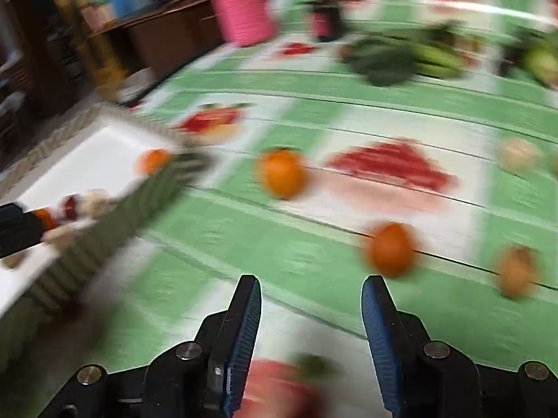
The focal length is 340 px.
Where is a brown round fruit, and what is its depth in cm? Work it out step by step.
Pixel: (390, 250)
Edges: (383, 224), (398, 276)
Size in the image = √((398 - 383)² + (276 - 224)²) = 54 px
Physical size ≈ 2.8 cm
Distance = focal length · physical size / size in the image = 340 · 2.8 / 54 = 17.6 cm
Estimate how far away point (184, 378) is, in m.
0.066
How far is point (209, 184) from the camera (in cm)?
26.9
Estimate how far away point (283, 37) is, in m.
0.506
